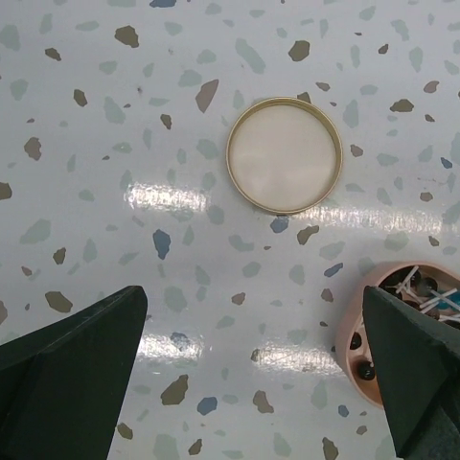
Determine whether the cream round disc is narrower than 0.2 m. Yes or no? yes
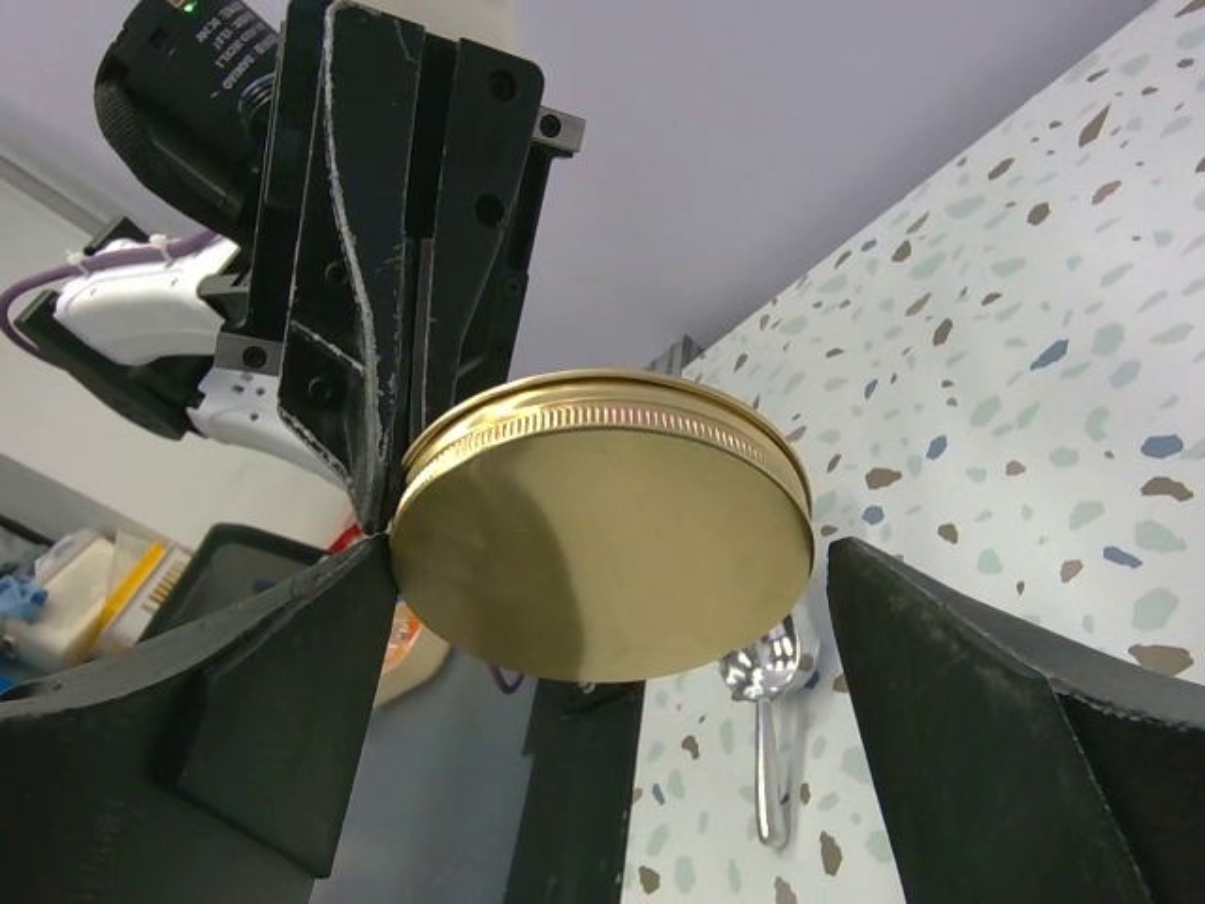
Determine whether the gold lid is narrower than 0.1 m. Yes or no? yes
